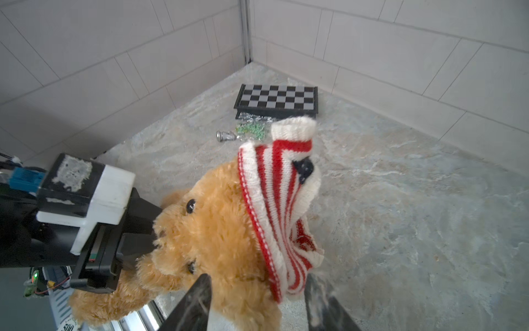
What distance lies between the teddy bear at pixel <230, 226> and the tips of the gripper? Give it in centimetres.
4.1 centimetres

